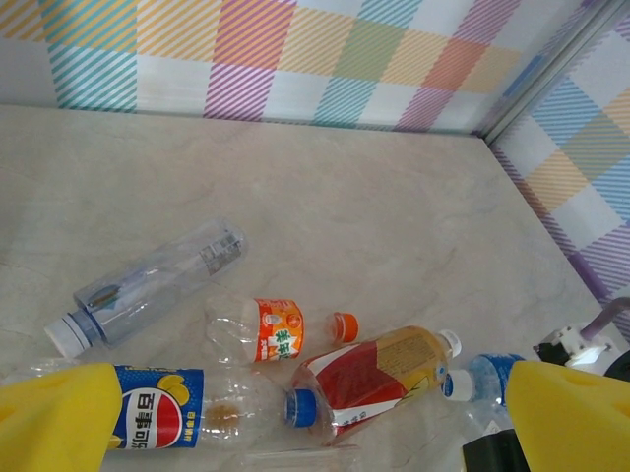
real distance point (50,184) to the pepsi bottle near (162,411) ... 28 cm.
point (125,272) distance to camera ... 33 cm.
depth order point (340,115) vs the pepsi bottle near (162,411) - farther ... Point (340,115).
